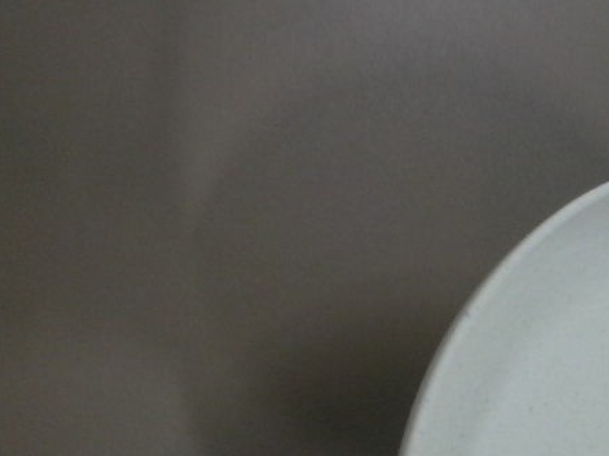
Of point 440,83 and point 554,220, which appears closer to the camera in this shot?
point 554,220

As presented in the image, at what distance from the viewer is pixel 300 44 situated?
23.4 centimetres

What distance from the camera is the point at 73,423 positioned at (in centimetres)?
21.1

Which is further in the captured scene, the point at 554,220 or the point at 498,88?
the point at 498,88

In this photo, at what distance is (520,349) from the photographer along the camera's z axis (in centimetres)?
18.3

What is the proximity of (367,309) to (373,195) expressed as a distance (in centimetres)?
4.3

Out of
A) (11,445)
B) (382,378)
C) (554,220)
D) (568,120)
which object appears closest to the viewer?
(554,220)

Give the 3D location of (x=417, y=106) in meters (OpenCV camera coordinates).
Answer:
(0.044, -0.047, 0.245)

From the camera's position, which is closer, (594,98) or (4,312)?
(4,312)

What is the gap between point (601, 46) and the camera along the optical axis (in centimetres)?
26.9

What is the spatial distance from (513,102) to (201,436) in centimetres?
17.5

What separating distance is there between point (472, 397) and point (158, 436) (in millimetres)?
106

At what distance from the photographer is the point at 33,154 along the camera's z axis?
8.26 inches

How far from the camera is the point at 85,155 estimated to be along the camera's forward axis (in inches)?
8.42

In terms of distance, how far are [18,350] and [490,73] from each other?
0.199 meters

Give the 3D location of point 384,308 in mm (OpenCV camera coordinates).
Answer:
(30, 30, 239)

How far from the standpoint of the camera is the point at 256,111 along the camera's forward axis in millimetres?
229

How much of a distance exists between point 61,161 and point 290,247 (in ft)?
0.266

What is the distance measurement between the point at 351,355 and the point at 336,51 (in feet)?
0.370

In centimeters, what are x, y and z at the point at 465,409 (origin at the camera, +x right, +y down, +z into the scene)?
(4.5, 5.1, 17.7)

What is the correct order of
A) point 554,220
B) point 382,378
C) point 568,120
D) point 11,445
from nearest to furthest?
point 554,220, point 11,445, point 382,378, point 568,120

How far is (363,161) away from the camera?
239 millimetres

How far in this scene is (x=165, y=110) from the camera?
221mm
